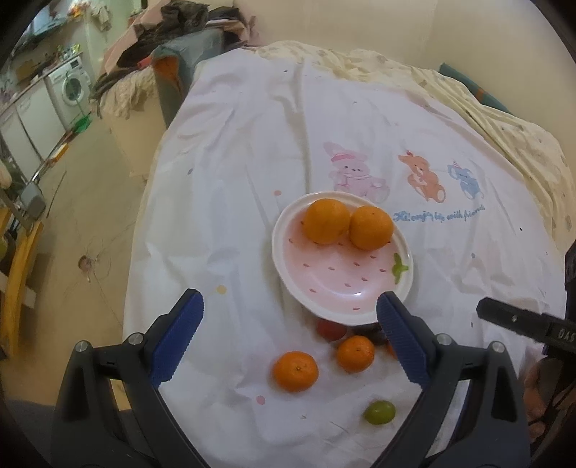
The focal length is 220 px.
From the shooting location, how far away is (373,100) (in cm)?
57.4

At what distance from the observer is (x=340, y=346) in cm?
21.5

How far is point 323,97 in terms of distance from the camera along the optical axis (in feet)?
1.72

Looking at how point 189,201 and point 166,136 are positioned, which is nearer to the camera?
point 189,201

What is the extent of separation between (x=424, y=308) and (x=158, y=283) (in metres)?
0.34

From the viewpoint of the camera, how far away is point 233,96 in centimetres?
46.2

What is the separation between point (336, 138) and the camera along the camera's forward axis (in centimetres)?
43.7

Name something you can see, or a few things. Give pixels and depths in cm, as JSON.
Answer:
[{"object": "pink plate", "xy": [360, 288], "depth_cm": 27.5}, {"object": "pink rabbit", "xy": [351, 175], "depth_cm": 38.1}, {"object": "white sheet", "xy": [252, 151], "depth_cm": 36.8}]

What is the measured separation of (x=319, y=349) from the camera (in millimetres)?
223

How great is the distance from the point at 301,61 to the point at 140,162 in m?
0.76

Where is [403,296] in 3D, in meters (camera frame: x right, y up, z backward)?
(0.145, -0.082, -0.246)

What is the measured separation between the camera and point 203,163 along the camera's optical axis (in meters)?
0.31

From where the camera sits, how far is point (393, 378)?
0.20m

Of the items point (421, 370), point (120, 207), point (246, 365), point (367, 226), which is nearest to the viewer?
point (421, 370)

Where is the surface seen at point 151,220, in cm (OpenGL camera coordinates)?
(-20.0, 1.6, -27.7)

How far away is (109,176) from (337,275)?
4.469 feet

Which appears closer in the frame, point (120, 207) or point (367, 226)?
point (367, 226)

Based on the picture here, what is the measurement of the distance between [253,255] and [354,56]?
109.8 centimetres
